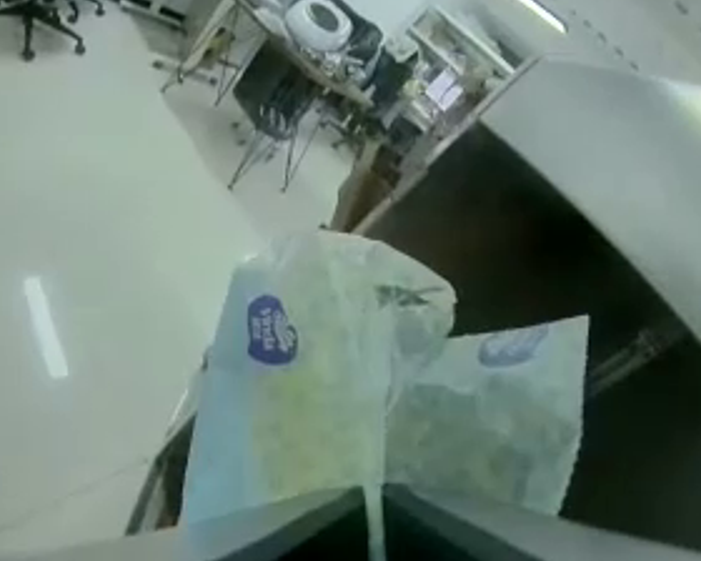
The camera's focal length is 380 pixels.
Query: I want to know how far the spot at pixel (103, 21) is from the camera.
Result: 222 centimetres.
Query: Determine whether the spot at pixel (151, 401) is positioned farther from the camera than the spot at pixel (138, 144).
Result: No.
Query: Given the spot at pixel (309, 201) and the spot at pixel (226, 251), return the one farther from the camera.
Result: The spot at pixel (309, 201).
